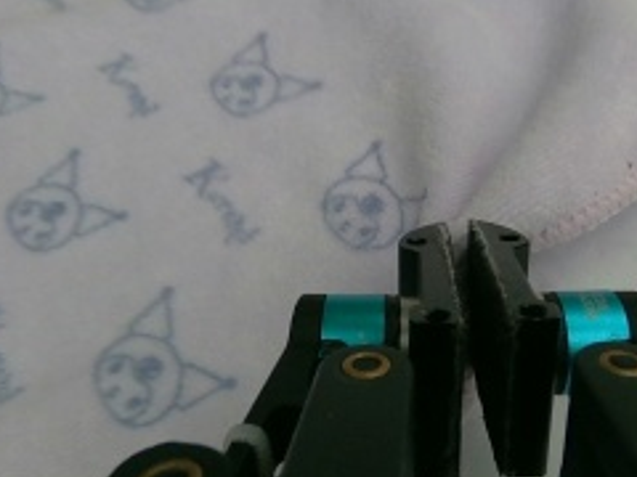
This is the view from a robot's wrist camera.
The spot at (22, 287) has a depth from the camera of 5.6 inches.
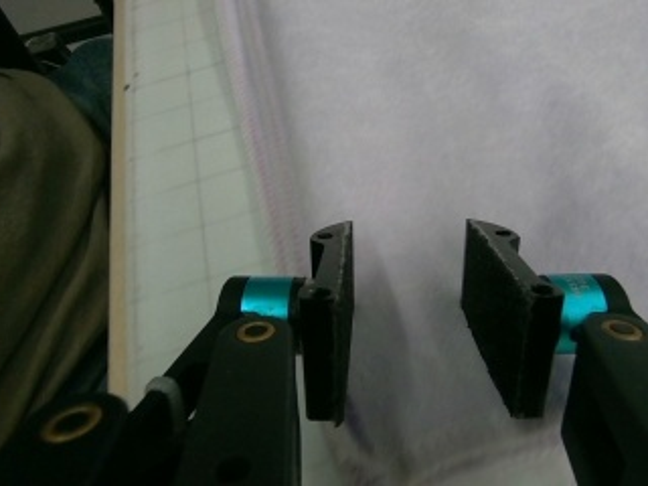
The spot at (173, 239) has a depth from the camera of 5.7 inches.
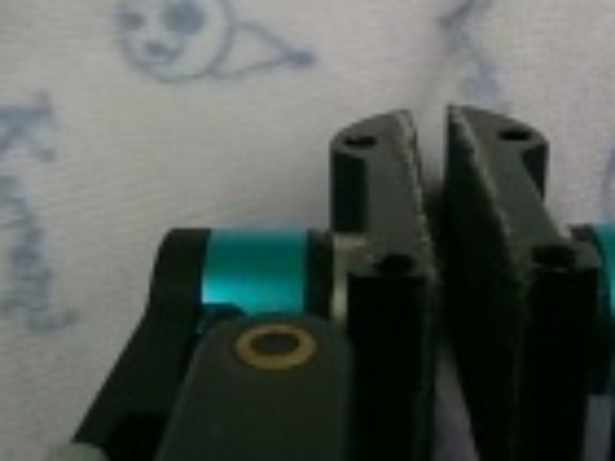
The spot at (362, 129) has a depth from the camera of 3.9 inches.
